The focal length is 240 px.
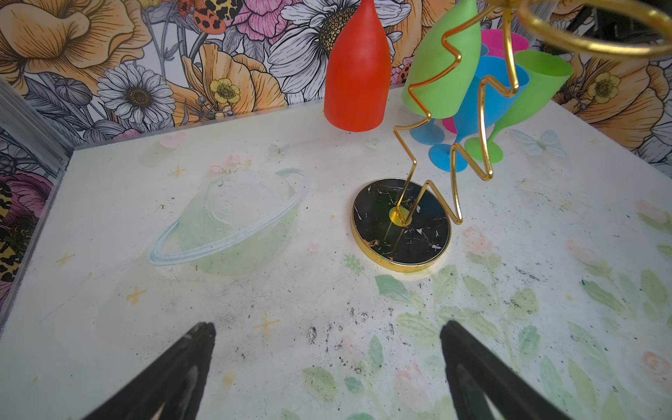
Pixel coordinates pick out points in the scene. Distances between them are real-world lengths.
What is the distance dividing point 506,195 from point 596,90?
450mm

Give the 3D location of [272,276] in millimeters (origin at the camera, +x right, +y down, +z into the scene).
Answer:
(-79, 99, 338)

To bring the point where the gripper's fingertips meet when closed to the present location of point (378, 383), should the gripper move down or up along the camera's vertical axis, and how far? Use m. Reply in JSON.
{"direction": "down", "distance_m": 0.143}

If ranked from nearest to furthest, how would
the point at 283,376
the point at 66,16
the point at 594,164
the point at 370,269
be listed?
the point at 283,376 → the point at 370,269 → the point at 66,16 → the point at 594,164

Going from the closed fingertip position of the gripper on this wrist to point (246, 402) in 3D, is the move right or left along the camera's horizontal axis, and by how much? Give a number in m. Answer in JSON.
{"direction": "left", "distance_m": 0.087}

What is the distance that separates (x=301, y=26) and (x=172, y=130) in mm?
354

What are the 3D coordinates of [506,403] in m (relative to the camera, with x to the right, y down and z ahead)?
(0.049, 0.051, 0.065)

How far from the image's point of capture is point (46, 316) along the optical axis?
303 millimetres

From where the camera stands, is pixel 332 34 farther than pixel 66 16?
Yes

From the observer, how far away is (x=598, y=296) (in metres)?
0.328

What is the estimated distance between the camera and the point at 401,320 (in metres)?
0.307

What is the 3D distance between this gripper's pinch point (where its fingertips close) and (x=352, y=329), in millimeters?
232

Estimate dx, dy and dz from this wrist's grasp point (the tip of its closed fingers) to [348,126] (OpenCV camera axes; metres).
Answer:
(0.026, -0.138, 0.197)

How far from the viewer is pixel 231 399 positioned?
259 millimetres

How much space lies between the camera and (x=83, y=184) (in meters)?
0.430

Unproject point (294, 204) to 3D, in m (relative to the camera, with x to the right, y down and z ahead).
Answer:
(-0.058, 0.004, 0.409)

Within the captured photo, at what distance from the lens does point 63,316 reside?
0.996 ft

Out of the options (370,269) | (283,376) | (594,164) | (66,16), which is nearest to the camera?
(283,376)

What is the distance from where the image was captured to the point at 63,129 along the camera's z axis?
1.598 ft

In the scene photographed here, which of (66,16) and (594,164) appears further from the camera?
(594,164)

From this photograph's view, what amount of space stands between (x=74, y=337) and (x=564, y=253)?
68.7cm

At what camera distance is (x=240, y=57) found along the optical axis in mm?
499

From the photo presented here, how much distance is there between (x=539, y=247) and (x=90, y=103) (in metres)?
0.851

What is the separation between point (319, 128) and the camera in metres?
0.530

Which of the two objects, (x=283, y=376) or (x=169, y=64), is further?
(x=169, y=64)

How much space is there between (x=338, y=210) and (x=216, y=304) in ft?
0.726

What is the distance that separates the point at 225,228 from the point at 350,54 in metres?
0.295
